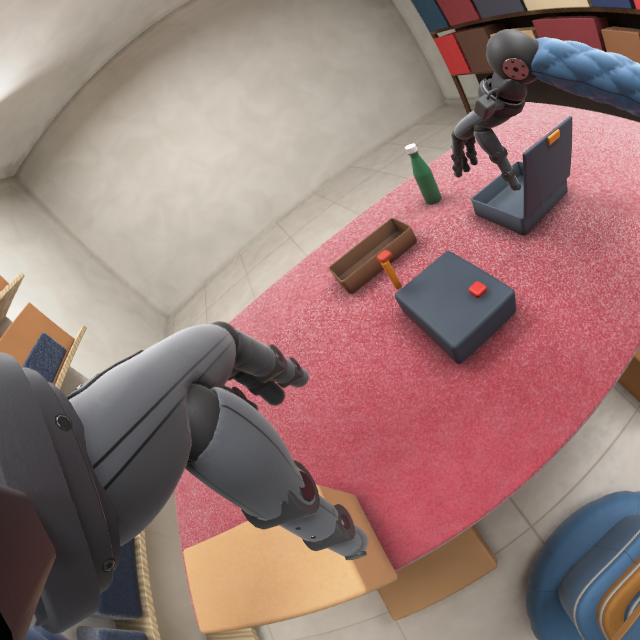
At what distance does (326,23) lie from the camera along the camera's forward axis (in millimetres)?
2279

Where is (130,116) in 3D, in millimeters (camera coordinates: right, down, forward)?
(-2050, -2201, 2221)

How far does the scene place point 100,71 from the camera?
1.76m

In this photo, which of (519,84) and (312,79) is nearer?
(519,84)

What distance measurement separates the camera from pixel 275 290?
0.93 meters

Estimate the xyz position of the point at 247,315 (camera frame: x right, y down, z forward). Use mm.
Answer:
(-231, -14, 930)

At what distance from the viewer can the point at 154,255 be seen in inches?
125.43

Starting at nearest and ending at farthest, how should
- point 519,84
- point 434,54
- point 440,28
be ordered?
point 519,84 → point 440,28 → point 434,54

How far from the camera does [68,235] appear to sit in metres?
2.54

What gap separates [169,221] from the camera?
305.1 centimetres

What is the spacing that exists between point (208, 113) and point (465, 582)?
4.00m

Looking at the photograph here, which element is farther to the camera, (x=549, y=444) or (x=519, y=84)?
(x=549, y=444)

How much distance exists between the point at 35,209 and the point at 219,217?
2.34m

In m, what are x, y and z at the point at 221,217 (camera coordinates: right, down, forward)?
(-1.173, -1.221, 3.270)

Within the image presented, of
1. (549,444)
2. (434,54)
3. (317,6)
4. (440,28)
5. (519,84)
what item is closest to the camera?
(519,84)

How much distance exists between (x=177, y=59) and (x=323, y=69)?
168.4 cm

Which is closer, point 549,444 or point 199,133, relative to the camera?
point 549,444

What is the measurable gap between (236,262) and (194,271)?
59.2cm

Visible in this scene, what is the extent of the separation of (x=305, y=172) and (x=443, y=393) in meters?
3.48

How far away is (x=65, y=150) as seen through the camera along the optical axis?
2068 millimetres

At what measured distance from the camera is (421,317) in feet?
1.59

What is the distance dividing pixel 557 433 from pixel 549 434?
0.041 ft

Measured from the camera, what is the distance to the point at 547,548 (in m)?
0.52
